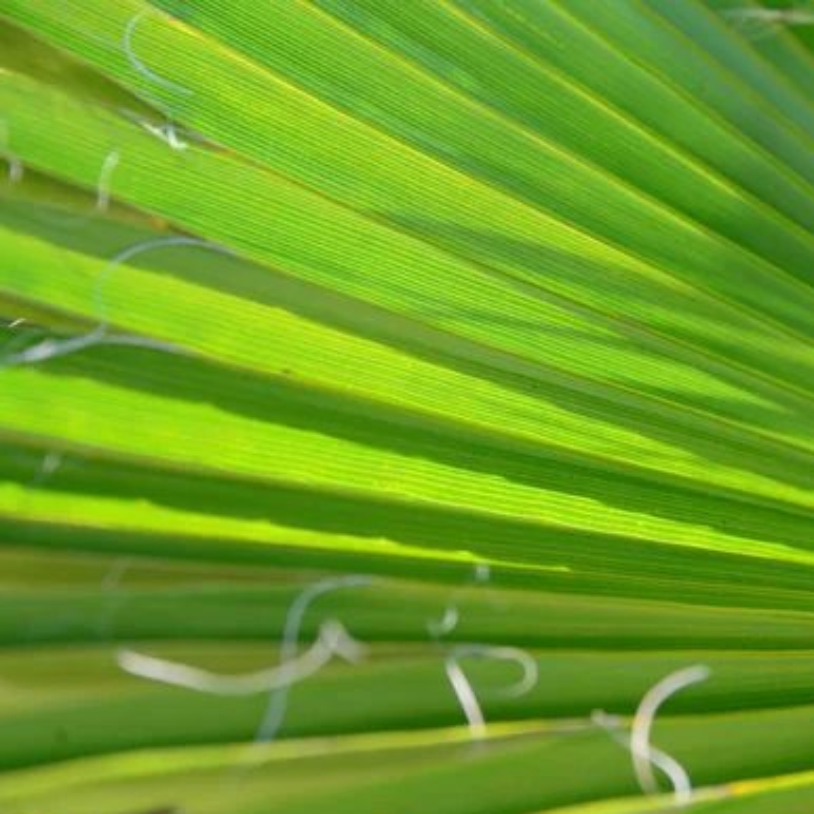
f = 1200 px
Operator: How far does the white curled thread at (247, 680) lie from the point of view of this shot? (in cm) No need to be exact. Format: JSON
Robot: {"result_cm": 33}
